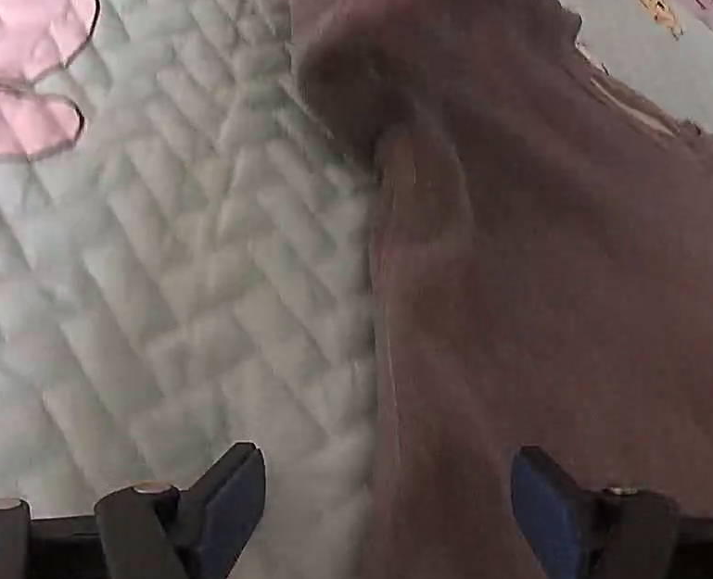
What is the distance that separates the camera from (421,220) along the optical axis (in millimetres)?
225

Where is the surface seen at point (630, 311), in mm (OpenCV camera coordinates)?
(109, 9, 263)

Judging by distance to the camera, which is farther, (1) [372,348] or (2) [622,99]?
(2) [622,99]

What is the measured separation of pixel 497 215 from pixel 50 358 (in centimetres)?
16.9

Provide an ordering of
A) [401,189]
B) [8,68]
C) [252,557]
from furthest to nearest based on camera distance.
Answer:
1. [401,189]
2. [8,68]
3. [252,557]

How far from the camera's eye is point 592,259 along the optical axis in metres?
0.270

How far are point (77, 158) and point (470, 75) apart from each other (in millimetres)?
186

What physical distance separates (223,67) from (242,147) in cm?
3.8

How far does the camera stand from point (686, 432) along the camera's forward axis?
0.239m

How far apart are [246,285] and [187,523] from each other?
96mm

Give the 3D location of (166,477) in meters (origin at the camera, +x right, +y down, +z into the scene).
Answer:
(-0.042, 0.041, 0.143)

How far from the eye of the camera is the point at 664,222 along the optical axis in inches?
12.46

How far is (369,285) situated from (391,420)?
4.5 cm

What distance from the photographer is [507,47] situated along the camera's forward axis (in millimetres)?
332

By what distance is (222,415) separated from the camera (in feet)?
0.518

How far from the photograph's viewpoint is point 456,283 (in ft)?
0.720

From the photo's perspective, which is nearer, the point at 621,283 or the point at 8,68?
the point at 8,68

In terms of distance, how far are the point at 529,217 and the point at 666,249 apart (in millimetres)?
89

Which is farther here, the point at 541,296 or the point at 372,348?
the point at 541,296

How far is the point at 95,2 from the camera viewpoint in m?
0.215

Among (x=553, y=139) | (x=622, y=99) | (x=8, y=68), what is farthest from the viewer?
(x=622, y=99)

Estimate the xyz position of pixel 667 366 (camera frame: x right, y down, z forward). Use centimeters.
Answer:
(12.3, 3.1, 25.6)

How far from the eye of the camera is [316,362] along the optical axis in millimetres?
180
